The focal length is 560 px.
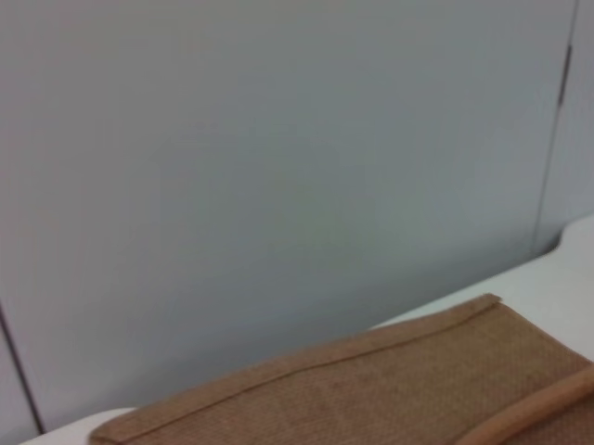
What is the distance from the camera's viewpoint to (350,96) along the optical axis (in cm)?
31.5

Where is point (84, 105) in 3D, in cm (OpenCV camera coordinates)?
(-9.1, -5.3, 25.1)

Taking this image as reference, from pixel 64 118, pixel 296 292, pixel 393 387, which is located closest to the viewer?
pixel 64 118

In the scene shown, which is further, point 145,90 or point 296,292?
point 296,292

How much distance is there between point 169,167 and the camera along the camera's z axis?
0.917 ft

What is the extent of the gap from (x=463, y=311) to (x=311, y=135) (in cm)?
14.2

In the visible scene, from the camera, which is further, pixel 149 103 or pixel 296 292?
pixel 296 292

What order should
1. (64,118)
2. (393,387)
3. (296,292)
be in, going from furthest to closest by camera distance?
(296,292) → (393,387) → (64,118)

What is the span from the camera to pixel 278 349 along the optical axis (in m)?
0.361

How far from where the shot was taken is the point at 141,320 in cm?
30.6

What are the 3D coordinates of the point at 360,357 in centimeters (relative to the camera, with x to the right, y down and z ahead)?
(3.9, 7.4, 31.5)

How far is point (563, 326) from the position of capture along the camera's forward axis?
34.3 centimetres

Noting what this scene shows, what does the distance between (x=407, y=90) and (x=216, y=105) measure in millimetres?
120

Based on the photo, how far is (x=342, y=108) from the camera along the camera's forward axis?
31.5 cm

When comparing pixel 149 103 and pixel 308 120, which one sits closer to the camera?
pixel 149 103

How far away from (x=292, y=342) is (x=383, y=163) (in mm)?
128

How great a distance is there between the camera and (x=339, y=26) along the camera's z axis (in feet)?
0.970

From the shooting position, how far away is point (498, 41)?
0.356m

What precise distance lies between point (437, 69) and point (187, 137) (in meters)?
0.159

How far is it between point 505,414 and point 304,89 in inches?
7.48

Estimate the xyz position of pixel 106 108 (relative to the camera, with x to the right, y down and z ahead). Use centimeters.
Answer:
(-8.3, -5.2, 25.5)

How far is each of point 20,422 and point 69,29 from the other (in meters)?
0.199

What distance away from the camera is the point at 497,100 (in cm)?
37.3
